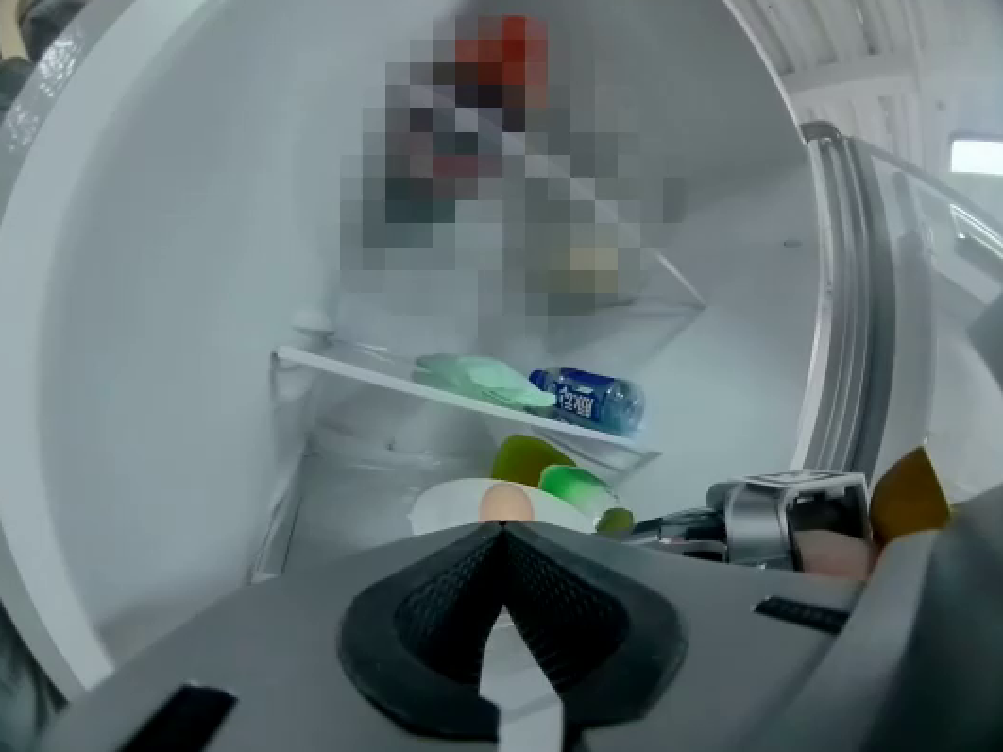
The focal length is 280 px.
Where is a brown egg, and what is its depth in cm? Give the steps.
Position in the image: (505, 503)
Edges: (480, 502), (529, 502)
Size in the image = 529 − 480 = 49 px
Physical size ≈ 3.9 cm
Distance = focal length × physical size ÷ size in the image = 280 × 3.9 ÷ 49 = 22.3 cm
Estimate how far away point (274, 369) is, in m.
0.15
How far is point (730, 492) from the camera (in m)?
0.13
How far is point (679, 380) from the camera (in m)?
0.34
